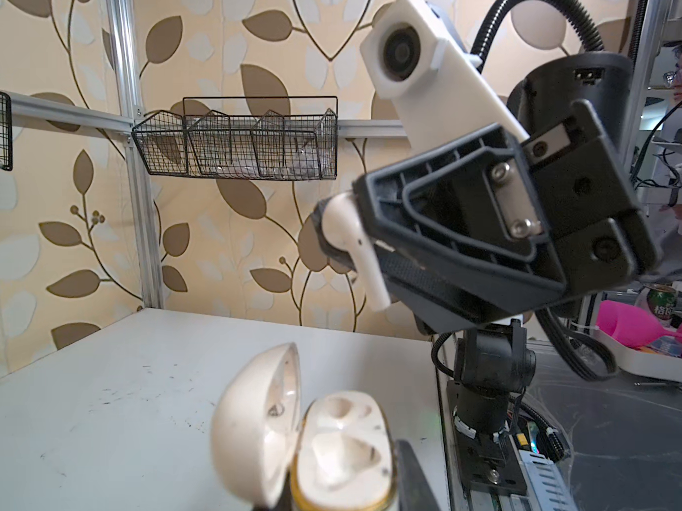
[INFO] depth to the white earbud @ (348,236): 9.1cm
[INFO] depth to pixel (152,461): 39.0cm
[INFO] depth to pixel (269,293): 83.8cm
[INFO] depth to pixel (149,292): 87.5cm
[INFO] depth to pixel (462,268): 10.2cm
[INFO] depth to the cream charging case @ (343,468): 6.8cm
